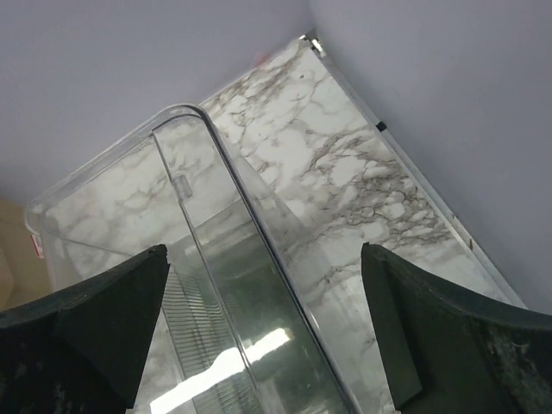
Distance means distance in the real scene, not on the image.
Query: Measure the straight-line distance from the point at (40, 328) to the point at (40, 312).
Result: Measured point to point, the point at (40, 328) and the point at (40, 312) are 0.010 m apart.
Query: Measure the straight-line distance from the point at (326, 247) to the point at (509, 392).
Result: Measured point to point, the point at (326, 247) and the point at (509, 392) are 0.438 m apart.
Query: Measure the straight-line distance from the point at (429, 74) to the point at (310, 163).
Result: Measured point to point, the point at (429, 74) and the point at (310, 163) are 0.226 m apart.
